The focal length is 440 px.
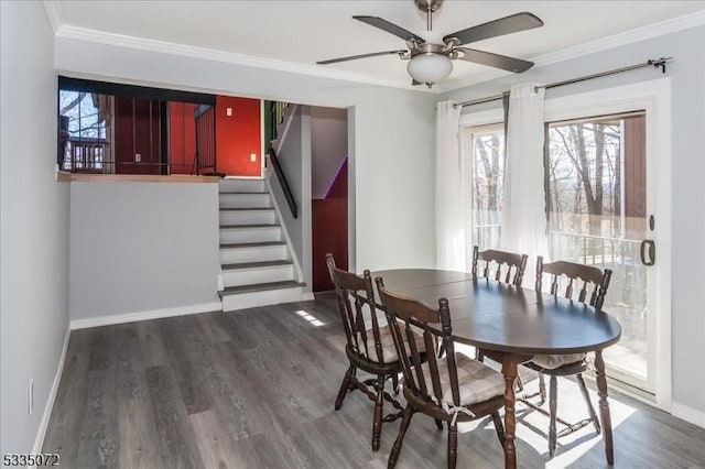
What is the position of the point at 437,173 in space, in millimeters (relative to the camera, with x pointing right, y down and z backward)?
(848, -607, -4406)

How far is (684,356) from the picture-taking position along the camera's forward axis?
2707 mm

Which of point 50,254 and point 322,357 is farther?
point 322,357

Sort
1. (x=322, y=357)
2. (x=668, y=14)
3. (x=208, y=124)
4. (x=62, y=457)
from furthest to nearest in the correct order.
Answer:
(x=208, y=124) > (x=322, y=357) > (x=668, y=14) > (x=62, y=457)

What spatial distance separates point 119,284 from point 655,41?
5004 millimetres

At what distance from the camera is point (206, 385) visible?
3.09 m

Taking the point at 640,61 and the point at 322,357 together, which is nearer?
the point at 640,61

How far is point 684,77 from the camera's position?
2.66 metres

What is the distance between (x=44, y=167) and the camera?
2.56 meters

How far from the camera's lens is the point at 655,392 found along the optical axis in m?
2.85

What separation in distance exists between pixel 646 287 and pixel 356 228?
2330mm

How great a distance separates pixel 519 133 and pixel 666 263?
1383 mm

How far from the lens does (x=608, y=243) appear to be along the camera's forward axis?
3225 mm

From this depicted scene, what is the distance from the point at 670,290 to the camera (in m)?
2.76

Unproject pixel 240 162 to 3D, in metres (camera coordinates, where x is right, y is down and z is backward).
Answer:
(-2.09, -1.35, -8.29)

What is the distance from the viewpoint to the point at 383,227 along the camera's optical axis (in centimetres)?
433

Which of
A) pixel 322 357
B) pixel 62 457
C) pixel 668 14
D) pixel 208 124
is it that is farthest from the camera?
pixel 208 124

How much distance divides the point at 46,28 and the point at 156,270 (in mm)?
2728

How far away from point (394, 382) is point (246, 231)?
3.61m

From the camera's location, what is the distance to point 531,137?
3.45 metres

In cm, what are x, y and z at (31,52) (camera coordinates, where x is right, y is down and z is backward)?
(-154, -88, -213)

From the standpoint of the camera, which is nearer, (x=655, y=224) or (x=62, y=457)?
(x=62, y=457)

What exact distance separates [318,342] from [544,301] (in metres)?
2.10
